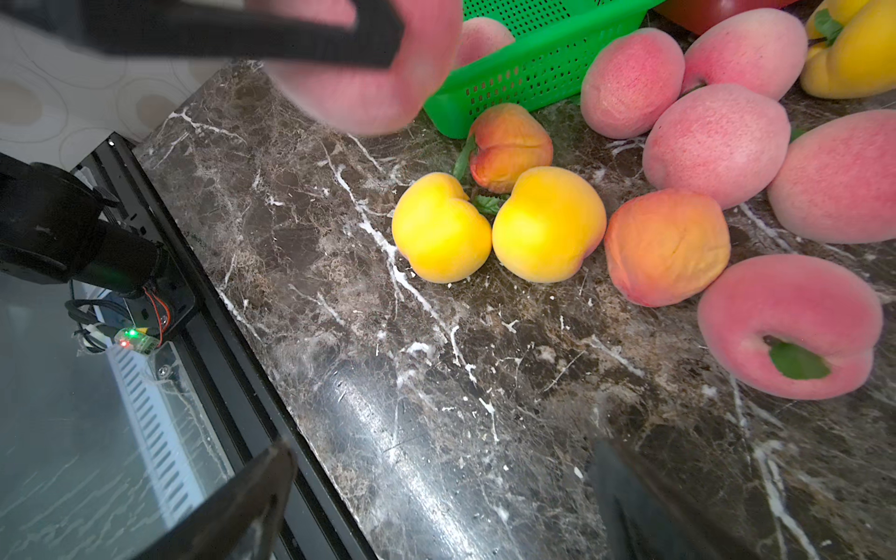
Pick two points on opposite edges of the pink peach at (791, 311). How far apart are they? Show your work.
True size ~ 7.5 cm
Edge pixels: (770, 393), (806, 256)
Apparent size = sqrt((806 - 770)**2 + (393 - 256)**2) = 142 px
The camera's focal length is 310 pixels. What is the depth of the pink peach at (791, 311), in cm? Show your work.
Distance = focal length * true size / apparent size = 310 * 7.5 / 142 = 16.4 cm
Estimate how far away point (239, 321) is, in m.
0.333
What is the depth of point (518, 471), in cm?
22.9
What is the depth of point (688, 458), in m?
0.209
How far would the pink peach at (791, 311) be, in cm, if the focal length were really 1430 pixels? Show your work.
Distance = focal length * true size / apparent size = 1430 * 7.5 / 142 = 75.5 cm
